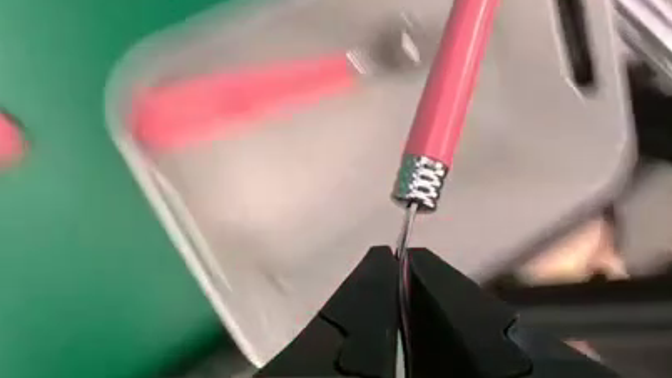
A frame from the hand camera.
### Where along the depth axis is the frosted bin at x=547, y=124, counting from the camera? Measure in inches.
Approximately 10.9 in.

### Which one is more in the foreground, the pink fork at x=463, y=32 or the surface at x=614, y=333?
The pink fork at x=463, y=32 sits closer.

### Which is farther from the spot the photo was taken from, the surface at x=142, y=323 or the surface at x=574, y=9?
That would be the surface at x=142, y=323.

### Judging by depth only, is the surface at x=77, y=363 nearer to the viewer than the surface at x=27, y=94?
No

